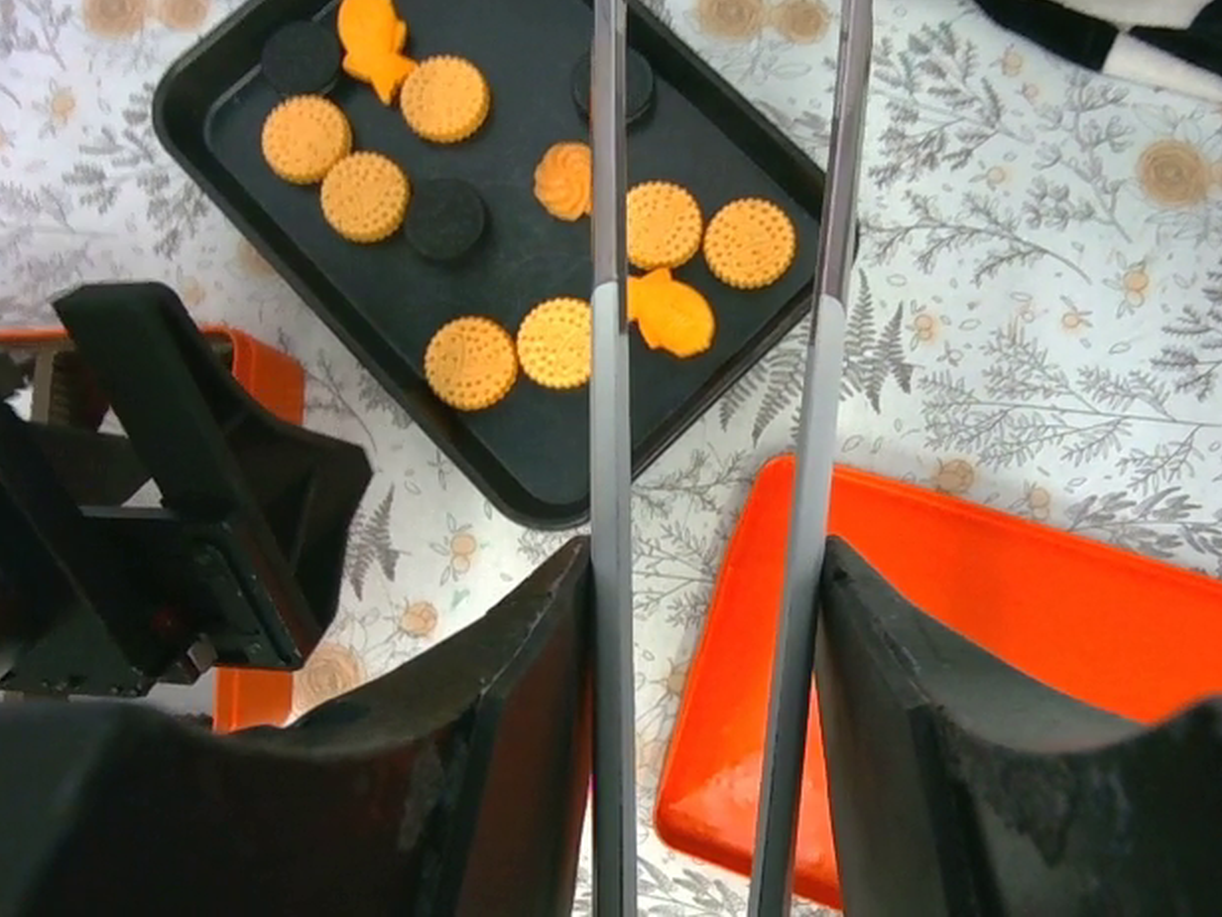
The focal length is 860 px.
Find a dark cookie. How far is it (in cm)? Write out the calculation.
Location: (443, 217)
Endpoints: (444, 179), (444, 261)
Size in pixels = 261 - 179 = 82 px
True size ≈ 4.5 cm
Distance = focal length × true size / size in pixels = 860 × 4.5 / 82 = 47.2 cm
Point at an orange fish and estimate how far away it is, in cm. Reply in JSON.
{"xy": [367, 22], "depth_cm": 47.4}
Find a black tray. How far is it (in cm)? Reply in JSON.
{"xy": [502, 14], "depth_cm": 48.7}
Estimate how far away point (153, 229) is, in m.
0.476
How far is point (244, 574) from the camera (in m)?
0.196
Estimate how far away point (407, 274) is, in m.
0.468
